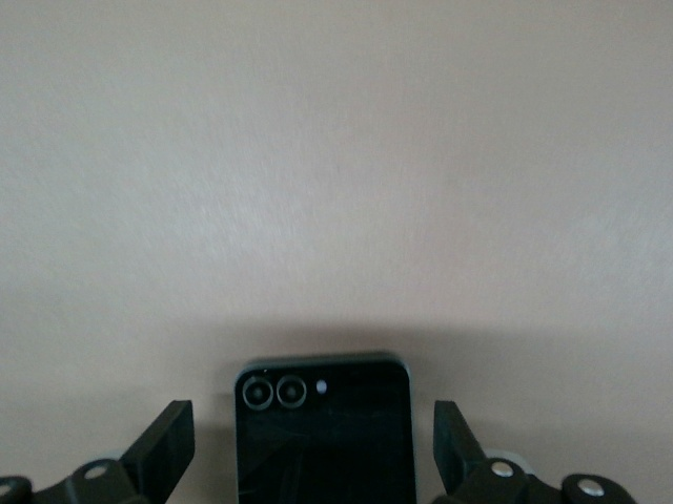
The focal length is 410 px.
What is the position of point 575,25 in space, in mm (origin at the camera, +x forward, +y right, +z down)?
(181, 106, -104)

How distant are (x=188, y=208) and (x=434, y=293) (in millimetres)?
112

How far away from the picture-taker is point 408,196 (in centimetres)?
17.8

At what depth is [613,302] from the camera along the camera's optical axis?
0.18m

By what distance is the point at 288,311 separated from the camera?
0.575 feet

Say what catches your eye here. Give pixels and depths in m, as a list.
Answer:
- small glossy black phone [323, 429]: 0.159 m

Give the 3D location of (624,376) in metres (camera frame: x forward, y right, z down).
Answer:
(0.180, 0.127, 0.053)

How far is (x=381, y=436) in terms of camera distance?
6.29 inches

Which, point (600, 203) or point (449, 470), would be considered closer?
point (449, 470)

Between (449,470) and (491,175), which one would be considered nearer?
(449,470)

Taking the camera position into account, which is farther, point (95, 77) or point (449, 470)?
point (95, 77)

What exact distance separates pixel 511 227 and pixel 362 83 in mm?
91

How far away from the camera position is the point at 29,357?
171 millimetres

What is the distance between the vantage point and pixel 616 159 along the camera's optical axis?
0.18 m

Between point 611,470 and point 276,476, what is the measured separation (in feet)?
0.48

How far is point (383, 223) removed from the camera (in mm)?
177

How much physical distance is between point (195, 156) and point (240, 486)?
13.6 centimetres

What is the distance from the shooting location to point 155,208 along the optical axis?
174 millimetres
